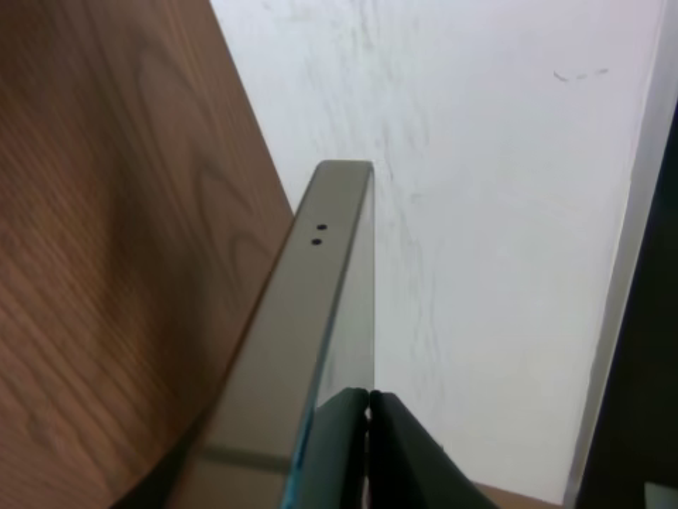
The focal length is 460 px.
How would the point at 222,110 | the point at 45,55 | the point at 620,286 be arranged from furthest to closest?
the point at 620,286
the point at 222,110
the point at 45,55

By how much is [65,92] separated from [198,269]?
0.190 m

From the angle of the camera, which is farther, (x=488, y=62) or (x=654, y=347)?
(x=654, y=347)

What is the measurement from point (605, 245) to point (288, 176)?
35.1 cm

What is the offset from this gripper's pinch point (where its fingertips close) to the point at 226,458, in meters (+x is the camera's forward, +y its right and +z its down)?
(-0.038, -0.009, -0.008)

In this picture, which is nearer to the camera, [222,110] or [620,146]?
[620,146]

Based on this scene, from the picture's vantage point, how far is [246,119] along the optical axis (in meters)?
0.483

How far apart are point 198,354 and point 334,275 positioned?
394 millimetres

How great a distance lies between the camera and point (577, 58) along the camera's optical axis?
0.359 meters

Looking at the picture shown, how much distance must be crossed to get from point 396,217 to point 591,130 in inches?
8.51

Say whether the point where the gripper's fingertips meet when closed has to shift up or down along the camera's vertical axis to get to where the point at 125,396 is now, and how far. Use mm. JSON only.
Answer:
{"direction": "down", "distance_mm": 82}

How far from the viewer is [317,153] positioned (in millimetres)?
512

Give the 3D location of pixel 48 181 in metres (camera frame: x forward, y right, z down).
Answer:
(0.292, -0.191, -0.048)

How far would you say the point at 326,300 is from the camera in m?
0.084

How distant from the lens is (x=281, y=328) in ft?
0.256

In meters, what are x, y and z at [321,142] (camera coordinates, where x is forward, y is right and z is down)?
(0.499, -0.020, -0.122)

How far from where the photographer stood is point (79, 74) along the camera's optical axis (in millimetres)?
306

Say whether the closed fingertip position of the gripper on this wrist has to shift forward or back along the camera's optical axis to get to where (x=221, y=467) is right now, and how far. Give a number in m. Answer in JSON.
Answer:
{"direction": "back", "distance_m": 0.039}

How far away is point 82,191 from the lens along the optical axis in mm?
315

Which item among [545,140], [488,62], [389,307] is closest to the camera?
[488,62]

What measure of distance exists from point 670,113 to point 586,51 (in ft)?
0.319

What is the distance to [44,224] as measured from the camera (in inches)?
11.53

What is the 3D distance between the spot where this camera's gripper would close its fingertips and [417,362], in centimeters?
69.6

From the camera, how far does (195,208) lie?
42.3 centimetres

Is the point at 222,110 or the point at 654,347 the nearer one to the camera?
the point at 222,110

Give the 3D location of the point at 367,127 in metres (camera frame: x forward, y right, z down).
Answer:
(0.467, 0.029, -0.128)

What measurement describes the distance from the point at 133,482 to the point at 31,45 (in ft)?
1.123
